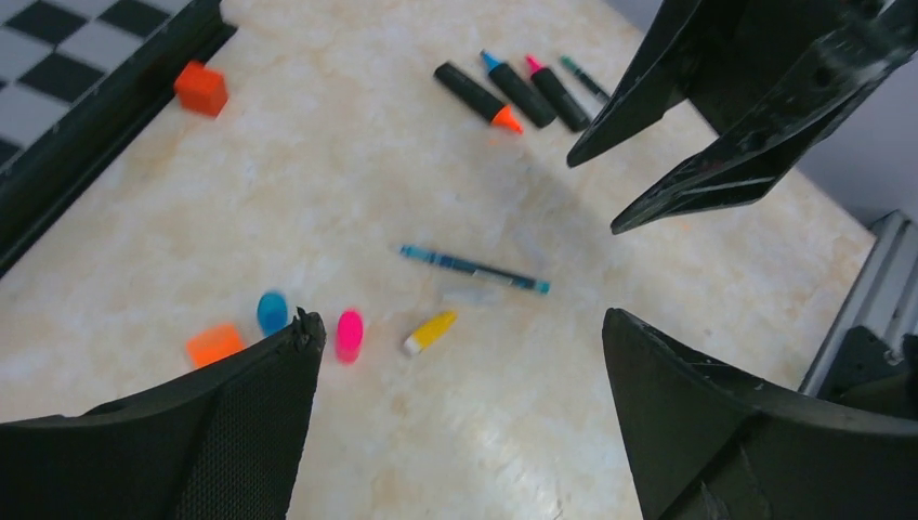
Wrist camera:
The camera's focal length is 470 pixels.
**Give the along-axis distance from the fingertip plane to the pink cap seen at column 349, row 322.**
approx. 7.0 centimeters

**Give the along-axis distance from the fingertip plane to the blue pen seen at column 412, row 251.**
approx. 14.3 centimeters

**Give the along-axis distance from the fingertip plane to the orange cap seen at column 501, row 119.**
approx. 28.8 centimeters

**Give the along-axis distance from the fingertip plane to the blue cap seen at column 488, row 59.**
approx. 36.3 centimeters

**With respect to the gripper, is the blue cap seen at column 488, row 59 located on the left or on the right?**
right

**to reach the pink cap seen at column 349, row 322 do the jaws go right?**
no

